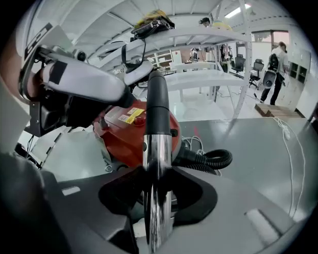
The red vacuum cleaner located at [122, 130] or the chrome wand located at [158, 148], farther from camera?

It's the red vacuum cleaner.

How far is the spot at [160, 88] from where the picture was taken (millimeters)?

It's 104 millimeters away.

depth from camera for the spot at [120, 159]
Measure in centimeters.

That's 18.1 centimeters.

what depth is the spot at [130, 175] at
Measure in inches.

I'd say 2.7 inches.

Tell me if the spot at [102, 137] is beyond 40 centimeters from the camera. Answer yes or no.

No.

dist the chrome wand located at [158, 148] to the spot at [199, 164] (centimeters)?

That's roughly 20.3 centimeters.

